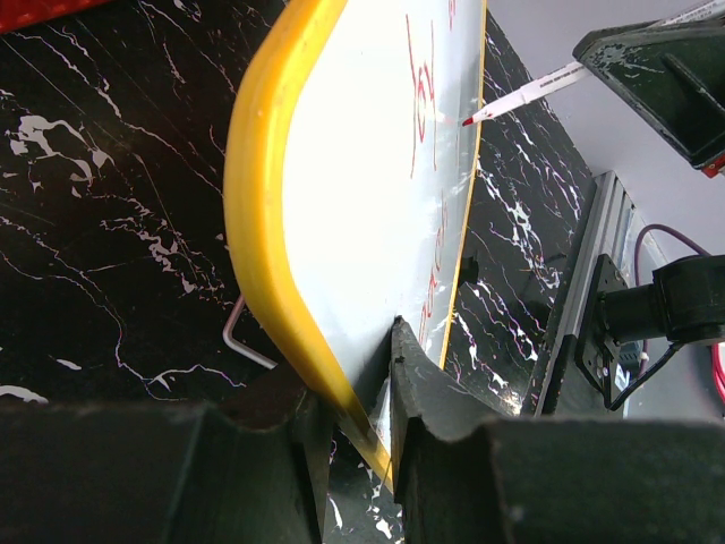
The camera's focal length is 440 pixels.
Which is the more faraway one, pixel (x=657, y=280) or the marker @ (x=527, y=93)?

Pixel (x=657, y=280) is the farther one.

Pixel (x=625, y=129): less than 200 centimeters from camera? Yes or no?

Yes.

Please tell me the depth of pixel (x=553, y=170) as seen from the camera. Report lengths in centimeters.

Looks like 58.7 centimeters.

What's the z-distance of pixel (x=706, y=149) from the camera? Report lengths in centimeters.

About 23.8 centimeters.

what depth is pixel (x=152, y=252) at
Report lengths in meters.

About 0.236 meters from the camera.

